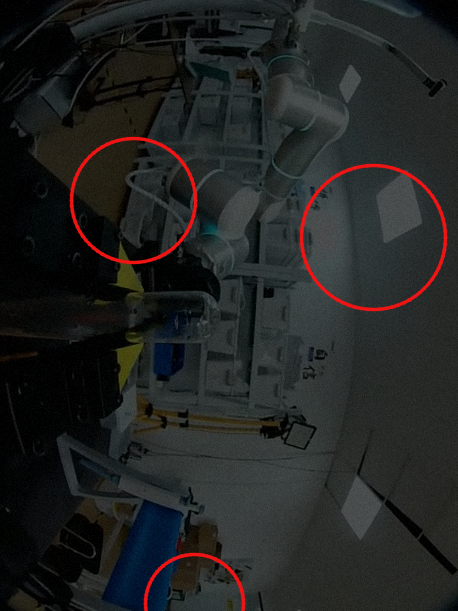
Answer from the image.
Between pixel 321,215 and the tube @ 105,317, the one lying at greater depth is pixel 321,215.
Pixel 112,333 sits 12 centimeters from the camera.
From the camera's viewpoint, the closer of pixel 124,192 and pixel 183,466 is pixel 124,192.
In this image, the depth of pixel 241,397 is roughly 212 centimeters.
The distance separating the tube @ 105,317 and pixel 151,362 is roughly 176 centimeters.
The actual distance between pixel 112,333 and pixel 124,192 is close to 231 centimeters.
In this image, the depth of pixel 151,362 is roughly 173 centimeters.
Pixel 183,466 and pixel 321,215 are 345 centimeters apart.
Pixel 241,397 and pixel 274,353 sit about 61 centimeters from each other.
